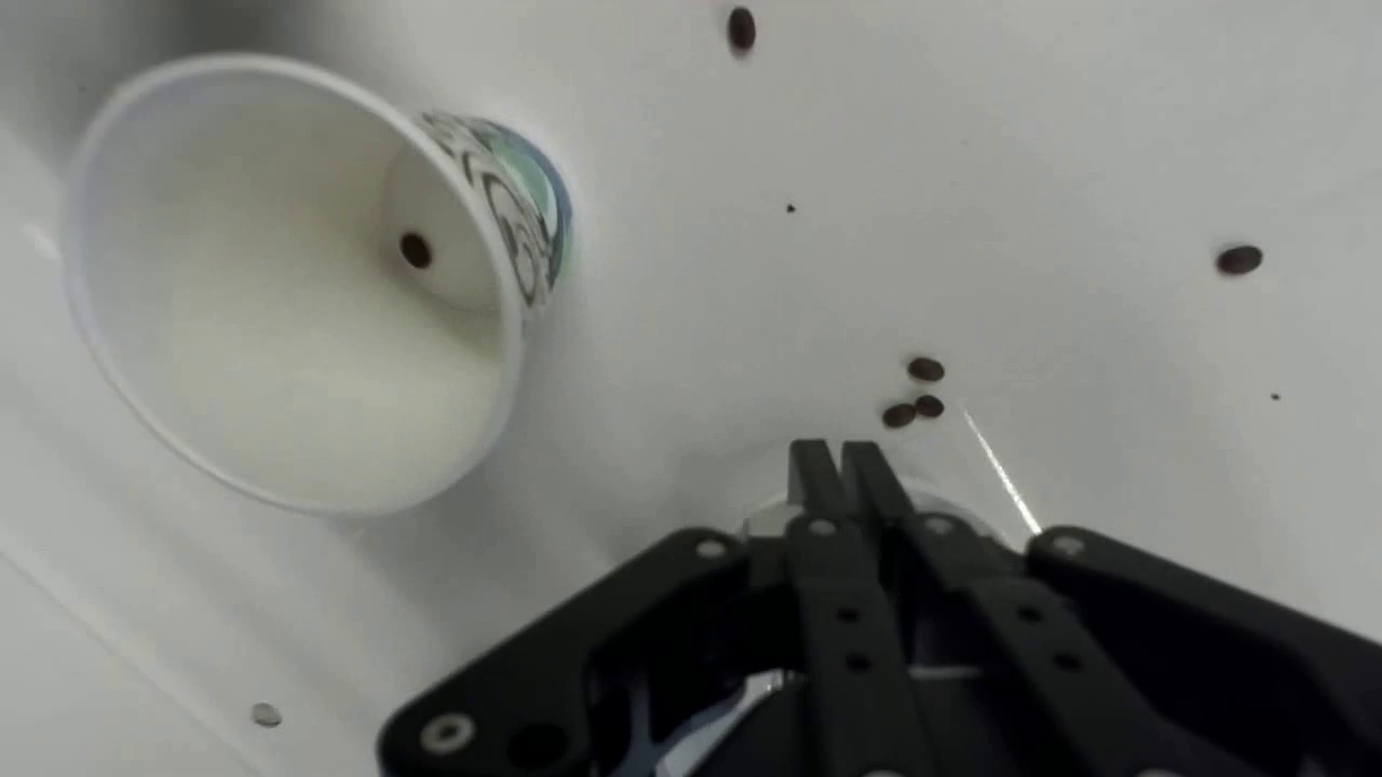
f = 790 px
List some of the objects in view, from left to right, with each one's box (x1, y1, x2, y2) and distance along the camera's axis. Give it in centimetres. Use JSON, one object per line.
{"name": "white paper cup", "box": [63, 55, 570, 514], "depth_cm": 19.9}
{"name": "dark brown bean", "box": [398, 232, 432, 269], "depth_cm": 23.9}
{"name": "dark brown bean", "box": [907, 357, 946, 382], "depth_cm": 25.9}
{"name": "dark brown bean", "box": [1217, 245, 1263, 275], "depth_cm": 23.9}

